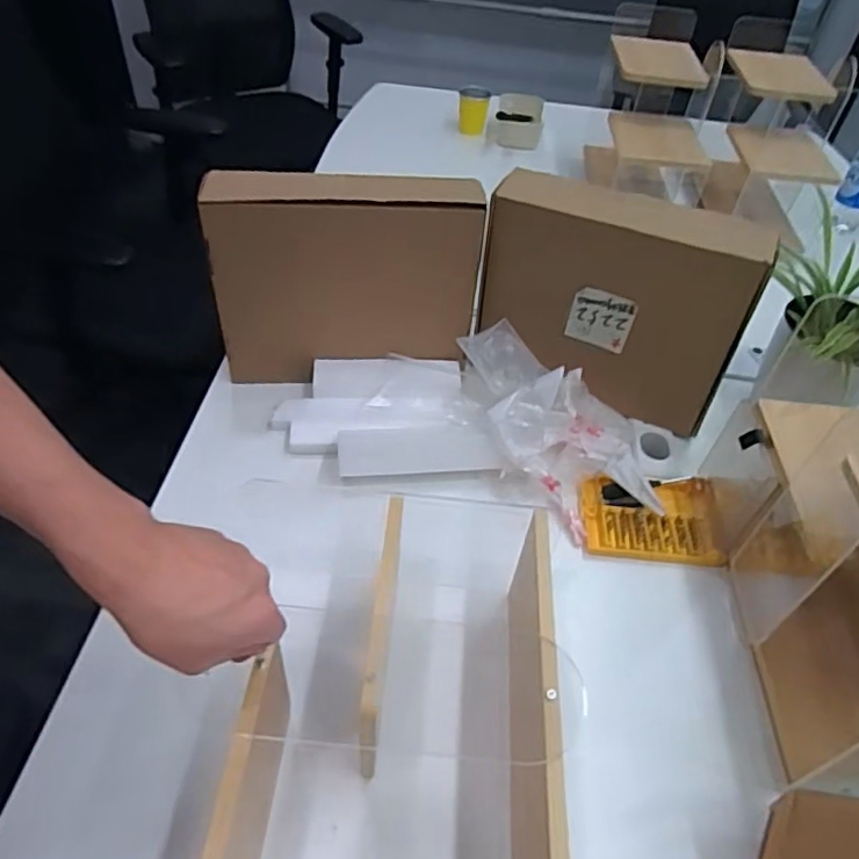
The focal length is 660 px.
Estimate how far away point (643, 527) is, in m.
0.758
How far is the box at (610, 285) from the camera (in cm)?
81.3
